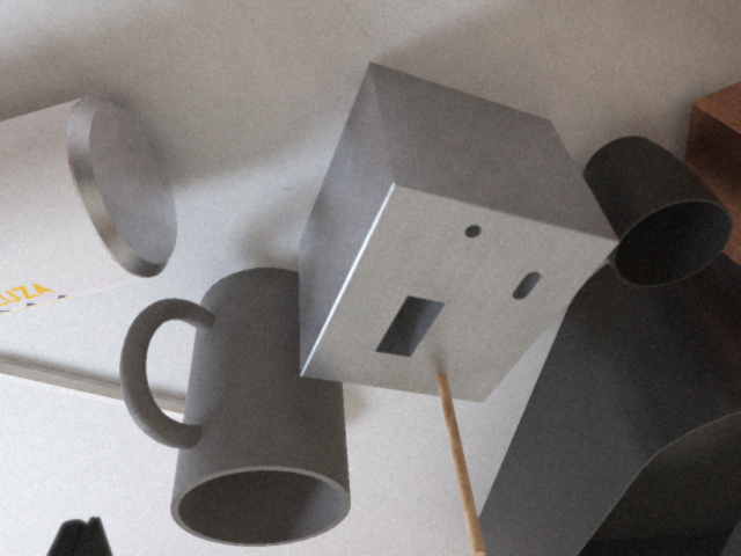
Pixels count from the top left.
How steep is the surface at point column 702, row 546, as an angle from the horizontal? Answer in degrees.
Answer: 90
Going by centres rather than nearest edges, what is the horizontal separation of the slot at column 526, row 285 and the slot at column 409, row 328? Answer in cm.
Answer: 4.4
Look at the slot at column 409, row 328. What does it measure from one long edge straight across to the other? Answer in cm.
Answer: 1.5
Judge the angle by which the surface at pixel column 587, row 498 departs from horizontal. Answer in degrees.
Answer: 90
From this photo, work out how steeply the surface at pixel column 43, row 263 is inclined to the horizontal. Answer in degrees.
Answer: 2
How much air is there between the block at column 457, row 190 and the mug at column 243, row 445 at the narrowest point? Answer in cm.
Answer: 1.7
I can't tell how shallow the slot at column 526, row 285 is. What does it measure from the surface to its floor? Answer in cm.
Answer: 0.7
